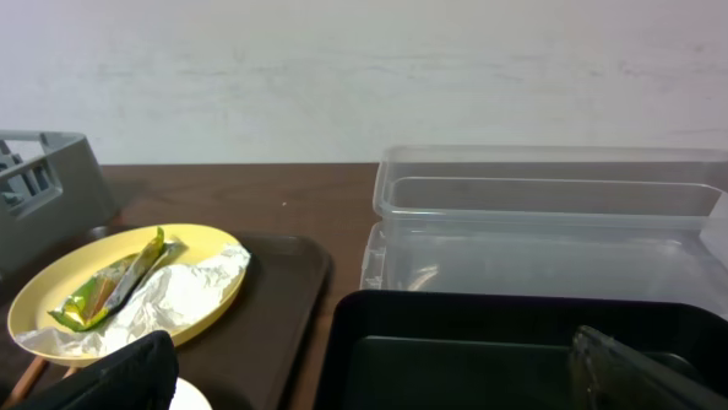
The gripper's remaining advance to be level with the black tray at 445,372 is 14.1 cm.
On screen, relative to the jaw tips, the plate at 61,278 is higher.
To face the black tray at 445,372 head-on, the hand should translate 5.7 cm to the right and 14.7 cm down.
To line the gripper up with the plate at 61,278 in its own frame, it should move 28.0 cm to the left and 12.9 cm down.
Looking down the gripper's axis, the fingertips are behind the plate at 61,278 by 23.4 cm.
